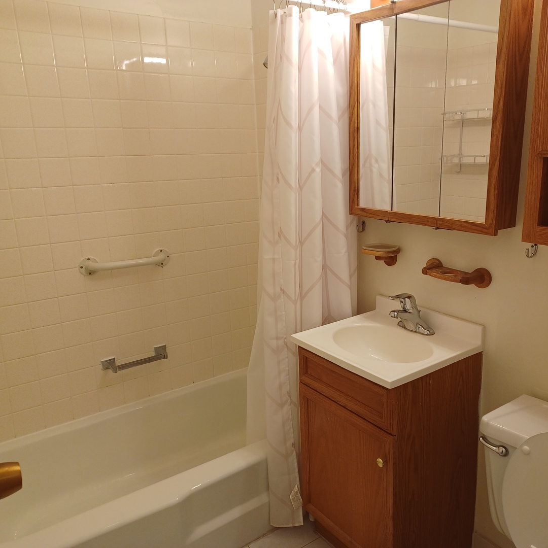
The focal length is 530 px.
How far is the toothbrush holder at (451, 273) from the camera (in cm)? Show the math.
Opposite edges: (425, 265), (491, 280)
Real span ≈ 22.5 cm
Span in pixels = sqrt((491 - 425)^2 + (280 - 265)^2) = 68 px
Depth = focal length * real span / span in pixels = 530 * 22.5 / 68 = 175.4 cm
